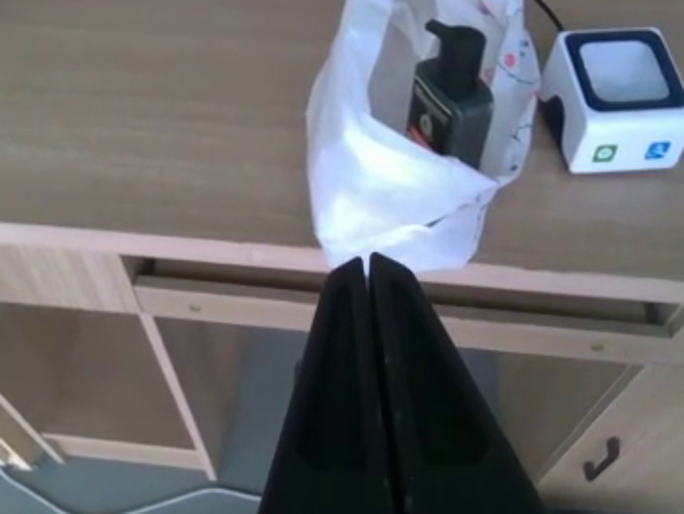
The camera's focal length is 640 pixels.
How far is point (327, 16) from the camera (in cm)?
67.5
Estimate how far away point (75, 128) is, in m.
0.570
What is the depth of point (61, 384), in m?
1.091
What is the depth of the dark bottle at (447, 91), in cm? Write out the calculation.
Actual size ≈ 6.0 cm
Edge pixels: (412, 84), (491, 101)
Apparent size = √((491 - 412)² + (101 - 84)²) = 81 px
Depth = focal length · actual size / apparent size = 640 · 6.0 / 81 = 47.4 cm
